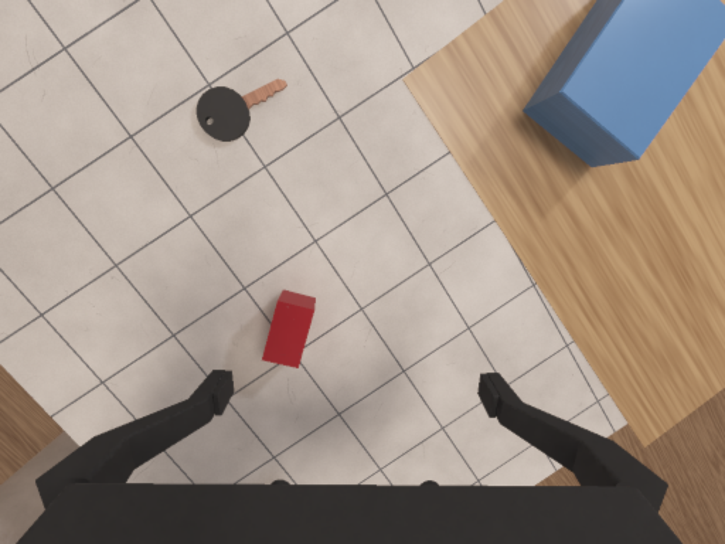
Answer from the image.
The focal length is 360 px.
I'm trying to figure out if the spot at (x=336, y=411) or the block at (x=289, y=329) is closer to the camera. Which?
Answer: the block at (x=289, y=329)
Tell me the distance from the camera to the key at (x=231, y=109).
Answer: approx. 189 mm
Let me know the depth of the spot at (x=360, y=189).
Answer: approx. 207 mm
